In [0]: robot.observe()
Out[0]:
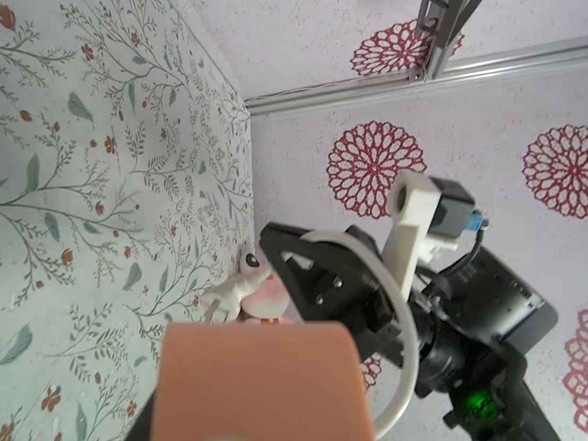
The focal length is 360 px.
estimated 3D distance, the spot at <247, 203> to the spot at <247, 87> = 27.1 centimetres
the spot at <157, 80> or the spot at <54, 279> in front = the spot at <54, 279>
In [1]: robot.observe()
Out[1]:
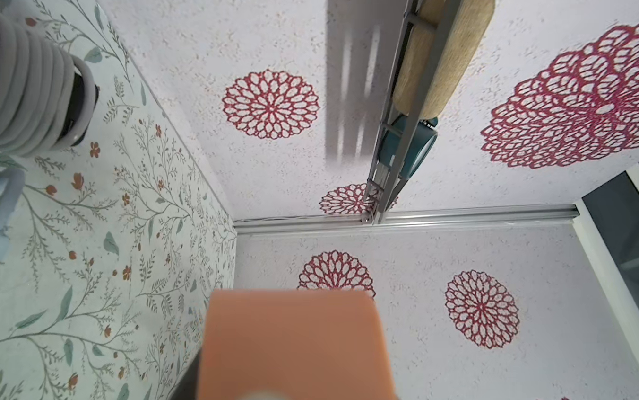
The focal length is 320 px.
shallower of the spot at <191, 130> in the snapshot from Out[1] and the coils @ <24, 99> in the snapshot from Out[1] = the coils @ <24, 99> in the snapshot from Out[1]
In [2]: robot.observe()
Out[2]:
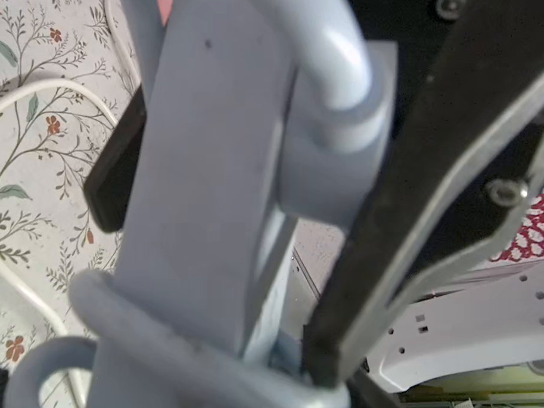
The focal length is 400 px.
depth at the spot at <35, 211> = 25.9 centimetres
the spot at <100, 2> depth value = 38.5 centimetres
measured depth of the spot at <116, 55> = 38.8 centimetres
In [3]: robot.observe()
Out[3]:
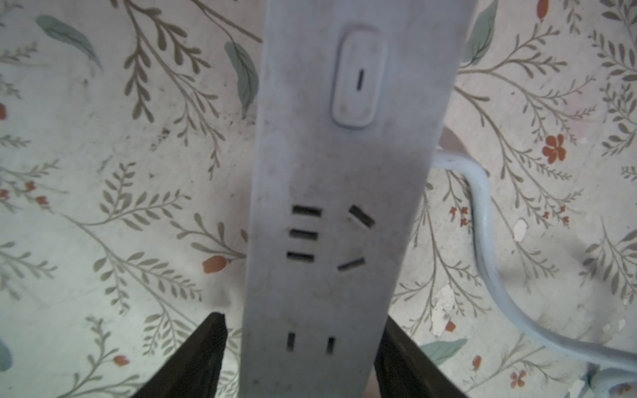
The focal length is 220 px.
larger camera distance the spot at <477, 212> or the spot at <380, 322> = the spot at <477, 212>
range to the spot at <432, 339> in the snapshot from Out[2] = 43.1 centimetres
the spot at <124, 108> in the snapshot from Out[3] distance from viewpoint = 8.9 centimetres
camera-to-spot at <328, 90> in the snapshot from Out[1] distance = 51.8 centimetres
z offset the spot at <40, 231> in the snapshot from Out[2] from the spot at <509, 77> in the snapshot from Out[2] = 18.2 centimetres
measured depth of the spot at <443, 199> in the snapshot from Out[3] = 10.8 centimetres
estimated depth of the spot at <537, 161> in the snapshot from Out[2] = 8.6 centimetres
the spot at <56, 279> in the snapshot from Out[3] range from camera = 9.5 centimetres
